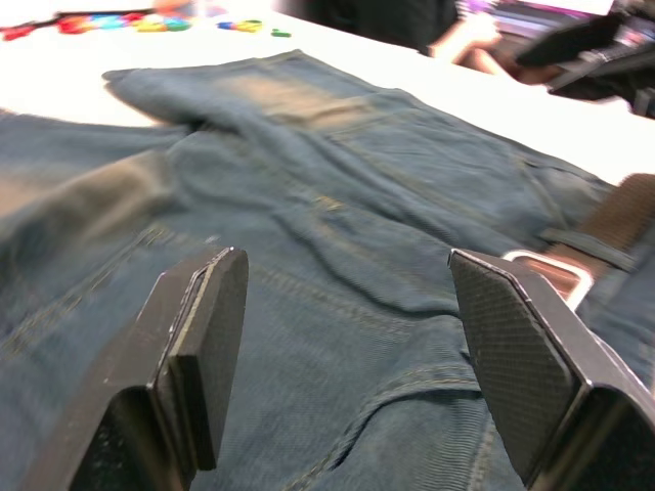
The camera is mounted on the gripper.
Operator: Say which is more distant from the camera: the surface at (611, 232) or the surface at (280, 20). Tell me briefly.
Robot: The surface at (280, 20).
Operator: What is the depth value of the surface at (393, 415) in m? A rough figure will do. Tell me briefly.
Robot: Roughly 0.17 m from the viewpoint.
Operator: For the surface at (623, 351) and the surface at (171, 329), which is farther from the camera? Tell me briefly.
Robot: The surface at (623, 351).
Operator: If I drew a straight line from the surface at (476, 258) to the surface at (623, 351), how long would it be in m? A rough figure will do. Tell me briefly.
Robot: approx 0.18 m
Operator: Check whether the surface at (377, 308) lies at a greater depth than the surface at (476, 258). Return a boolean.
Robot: true
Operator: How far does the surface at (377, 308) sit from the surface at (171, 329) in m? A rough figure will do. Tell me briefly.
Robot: 0.17 m
